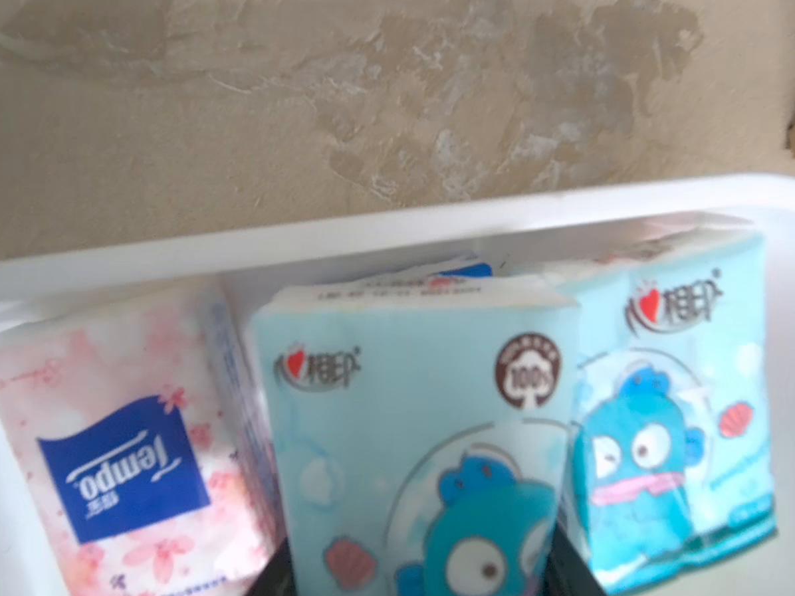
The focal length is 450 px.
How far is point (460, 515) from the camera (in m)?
0.07
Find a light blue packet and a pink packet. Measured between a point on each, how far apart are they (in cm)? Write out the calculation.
Light blue packet: pixel (420, 379), depth ~ 6.6 cm
Pink packet: pixel (141, 448), depth ~ 10.3 cm
Offset across the image ~ 6.8 cm
Depth offset = 10.3 - 6.6 = 3.7 cm
Straight-line distance = sqrt(offset across the image**2 + depth offset**2) = sqrt(6.8**2 + 3.7**2) = 7.7 cm
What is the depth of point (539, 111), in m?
0.14
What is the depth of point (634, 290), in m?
0.09
